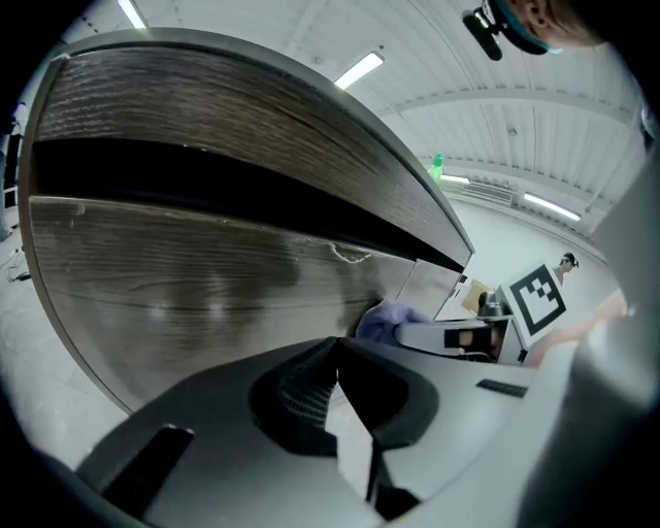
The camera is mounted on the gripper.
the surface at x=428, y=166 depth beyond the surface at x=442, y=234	2877 millimeters
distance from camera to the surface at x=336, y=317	158 millimeters
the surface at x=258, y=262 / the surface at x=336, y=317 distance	102 millimeters
